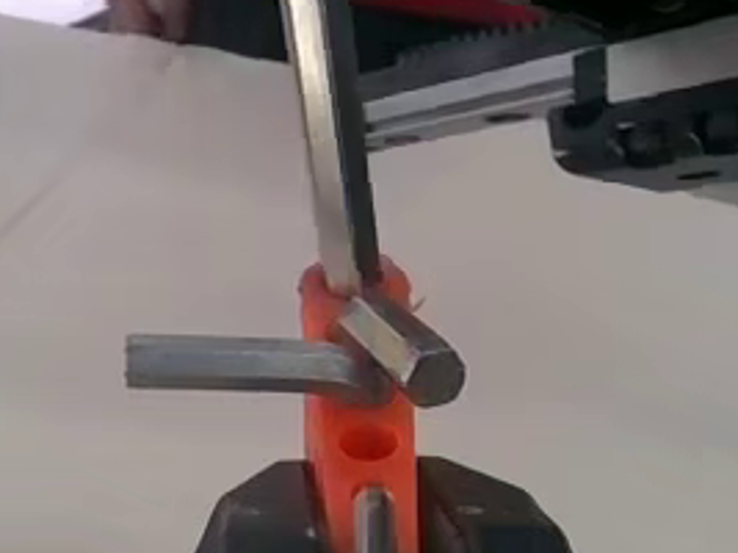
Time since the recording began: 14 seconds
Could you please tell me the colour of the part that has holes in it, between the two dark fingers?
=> Orange
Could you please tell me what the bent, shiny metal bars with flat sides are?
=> Hex keys (Allen keys)
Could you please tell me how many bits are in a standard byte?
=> Eight
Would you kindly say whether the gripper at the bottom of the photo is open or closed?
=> Closed on the holder
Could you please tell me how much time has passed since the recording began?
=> 14 seconds have passed since the recording began.
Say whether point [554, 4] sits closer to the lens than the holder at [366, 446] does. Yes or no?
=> no
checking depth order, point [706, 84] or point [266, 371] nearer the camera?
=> point [266, 371]
